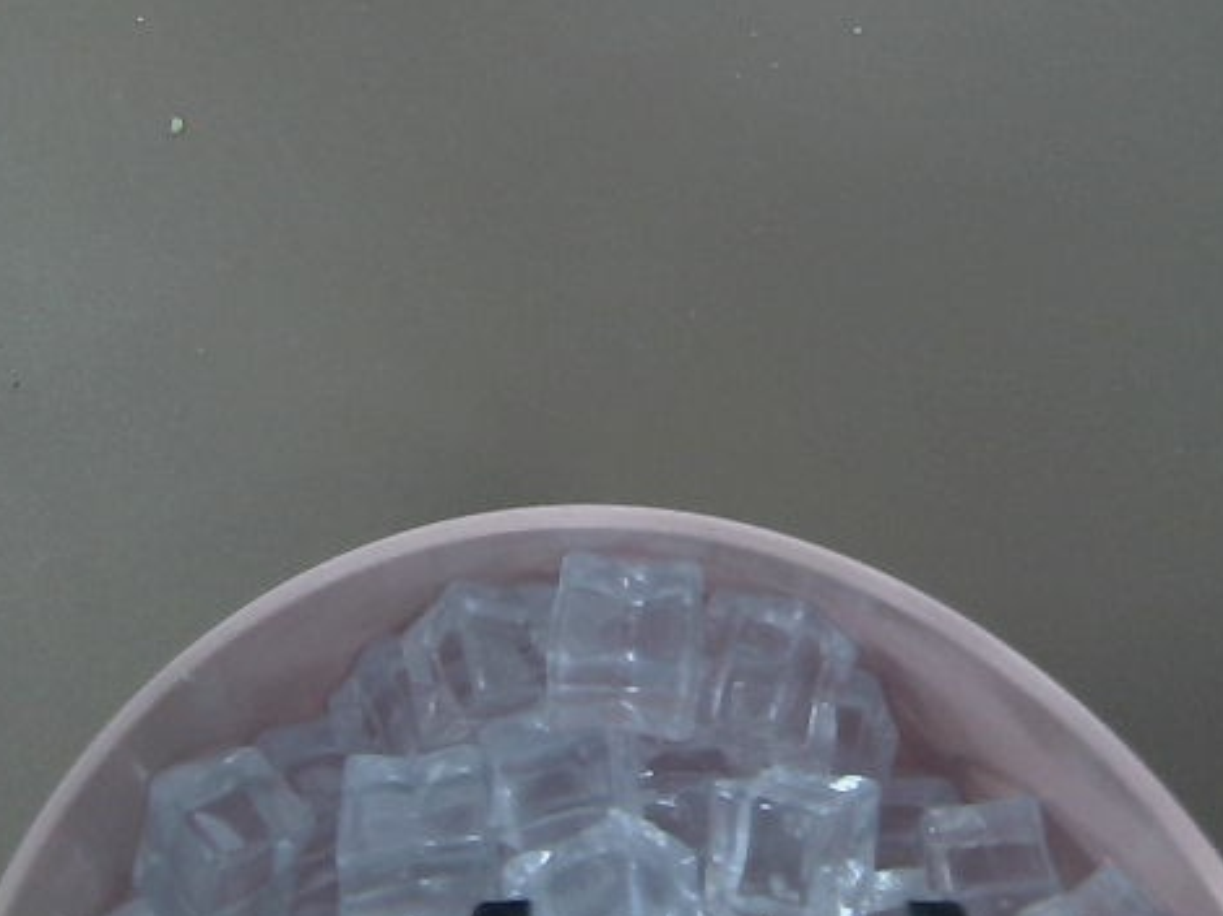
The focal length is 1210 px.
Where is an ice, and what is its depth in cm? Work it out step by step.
Position in the image: (623, 659)
Edge pixels: (552, 637), (702, 652)
Span in pixels = √((702 - 552)² + (652 - 637)²) = 151 px
Actual span ≈ 2.4 cm
Depth = focal length · actual span / span in pixels = 1210 · 2.4 / 151 = 19.2 cm
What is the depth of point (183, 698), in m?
0.186
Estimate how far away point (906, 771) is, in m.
0.209
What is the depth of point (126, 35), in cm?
32.7
